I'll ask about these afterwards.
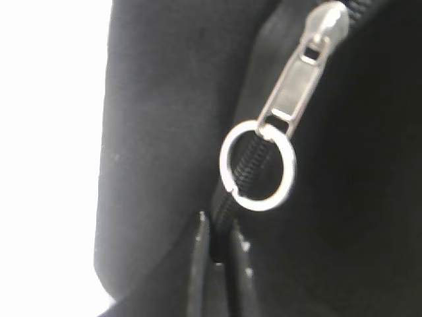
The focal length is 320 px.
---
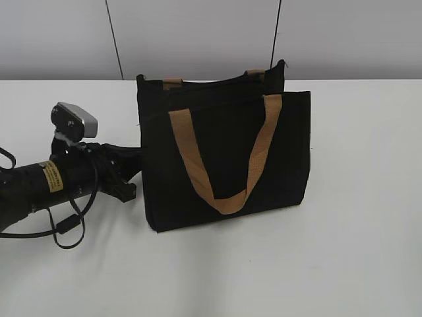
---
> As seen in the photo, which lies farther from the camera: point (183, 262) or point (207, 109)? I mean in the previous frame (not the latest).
point (207, 109)
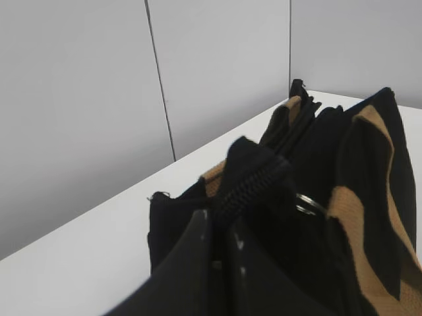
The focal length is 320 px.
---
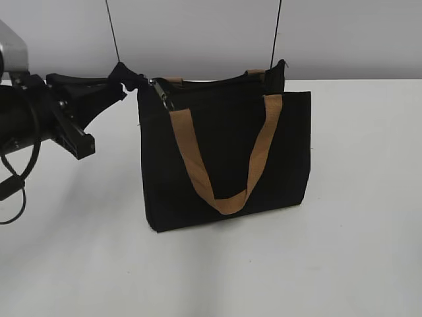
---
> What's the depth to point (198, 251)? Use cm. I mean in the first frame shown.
8.9 cm
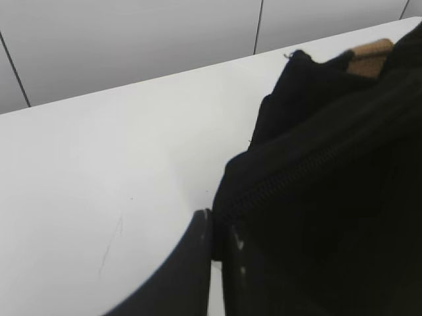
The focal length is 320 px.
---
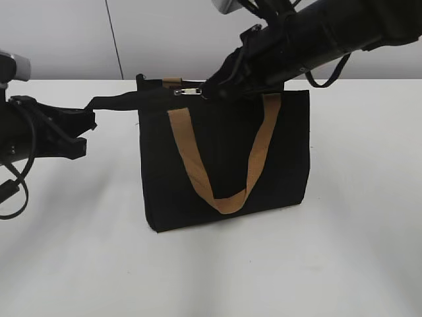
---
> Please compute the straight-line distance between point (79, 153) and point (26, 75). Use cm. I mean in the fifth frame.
20.4 cm
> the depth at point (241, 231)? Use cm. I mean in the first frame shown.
10.0 cm
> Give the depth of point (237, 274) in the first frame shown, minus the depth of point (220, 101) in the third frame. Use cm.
-72.6 cm
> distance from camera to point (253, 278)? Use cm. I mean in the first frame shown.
7.6 cm
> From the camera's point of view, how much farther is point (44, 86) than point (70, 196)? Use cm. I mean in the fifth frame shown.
18.1 cm
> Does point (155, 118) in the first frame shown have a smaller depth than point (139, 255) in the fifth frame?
yes
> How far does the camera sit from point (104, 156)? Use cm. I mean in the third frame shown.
61.0 cm
